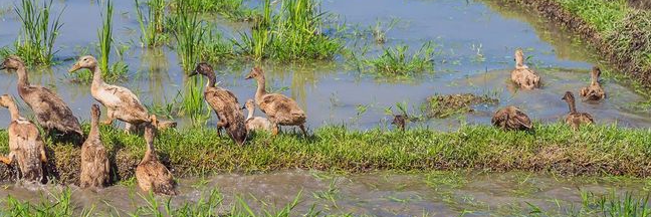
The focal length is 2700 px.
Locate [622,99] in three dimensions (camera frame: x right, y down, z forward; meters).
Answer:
(2.23, -0.06, 20.34)

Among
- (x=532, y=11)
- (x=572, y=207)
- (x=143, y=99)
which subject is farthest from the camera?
(x=532, y=11)

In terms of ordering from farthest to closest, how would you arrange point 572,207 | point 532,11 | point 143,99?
point 532,11
point 143,99
point 572,207

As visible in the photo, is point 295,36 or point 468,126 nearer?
point 468,126

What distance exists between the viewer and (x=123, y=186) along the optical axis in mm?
15692

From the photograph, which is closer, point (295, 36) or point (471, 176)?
point (471, 176)

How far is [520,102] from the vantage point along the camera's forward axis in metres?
19.9

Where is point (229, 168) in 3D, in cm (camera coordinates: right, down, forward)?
(-58, 36, 1640)

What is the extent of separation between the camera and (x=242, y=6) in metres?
25.7

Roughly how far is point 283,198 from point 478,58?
23.8 ft

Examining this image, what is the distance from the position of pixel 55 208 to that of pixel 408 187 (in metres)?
2.44

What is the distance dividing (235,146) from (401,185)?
112 centimetres

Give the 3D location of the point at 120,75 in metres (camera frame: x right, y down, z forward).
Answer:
(-1.60, -0.25, 20.98)

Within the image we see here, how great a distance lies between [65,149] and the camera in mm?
16408

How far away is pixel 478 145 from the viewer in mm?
17092

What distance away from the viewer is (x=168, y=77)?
21210 millimetres

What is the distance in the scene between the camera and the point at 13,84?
2037 centimetres

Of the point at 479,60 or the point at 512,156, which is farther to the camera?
the point at 479,60

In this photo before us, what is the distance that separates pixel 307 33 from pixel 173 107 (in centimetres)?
319

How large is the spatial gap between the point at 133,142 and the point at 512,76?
15.6 ft

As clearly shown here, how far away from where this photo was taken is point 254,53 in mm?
21880

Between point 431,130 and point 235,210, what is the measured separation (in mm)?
3458

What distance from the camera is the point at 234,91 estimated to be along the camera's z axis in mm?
20130
